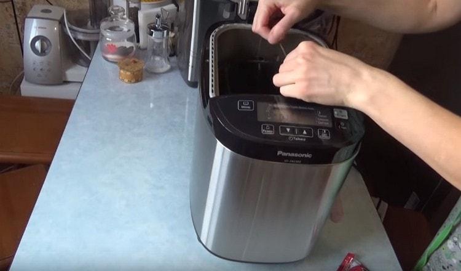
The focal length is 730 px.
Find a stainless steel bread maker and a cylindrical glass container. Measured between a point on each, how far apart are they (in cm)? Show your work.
Stainless steel bread maker: at (263, 153), depth ≈ 131.2 cm
Cylindrical glass container: at (158, 47), depth ≈ 192.3 cm
Gap in the image plane ≈ 36.3 cm
Depth gap = 192.3 - 131.2 = 61.1 cm
Straight-line distance = sqrt(gap in the image plane^2 + depth gap^2) = sqrt(36.3^2 + 61.1^2) = 71.1 cm
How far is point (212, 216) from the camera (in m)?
1.426
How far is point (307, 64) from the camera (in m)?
1.343
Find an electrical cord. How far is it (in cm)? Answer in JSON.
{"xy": [72, 37], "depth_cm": 200.5}
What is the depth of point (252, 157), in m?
1.319
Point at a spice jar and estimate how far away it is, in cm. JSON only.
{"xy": [117, 36], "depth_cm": 190.0}
